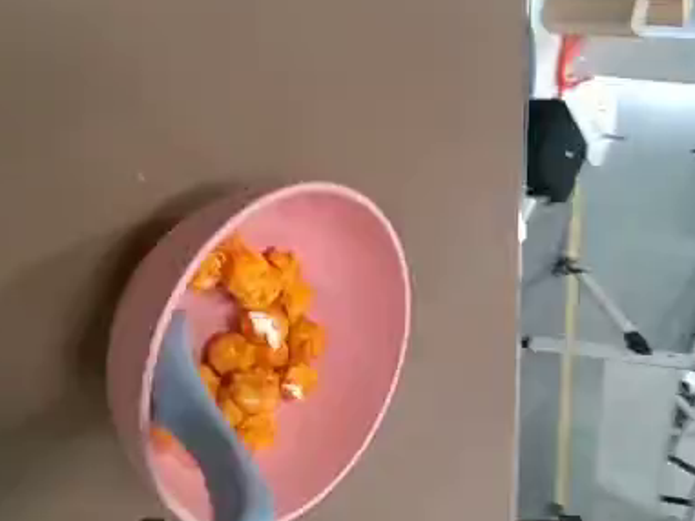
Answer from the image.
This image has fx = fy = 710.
pink bowl (x, y) - (351, 303)
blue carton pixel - blue carton not found
